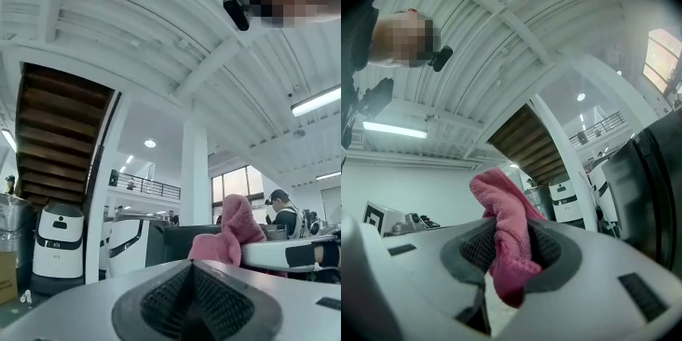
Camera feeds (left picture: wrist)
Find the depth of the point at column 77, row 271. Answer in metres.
1.292 metres
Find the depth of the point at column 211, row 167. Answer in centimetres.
799.9 centimetres
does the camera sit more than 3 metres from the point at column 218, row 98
no
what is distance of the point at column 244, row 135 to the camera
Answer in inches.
97.2 inches
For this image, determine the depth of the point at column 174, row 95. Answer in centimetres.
173.9 centimetres
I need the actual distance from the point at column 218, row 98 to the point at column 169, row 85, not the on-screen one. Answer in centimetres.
71.0 centimetres
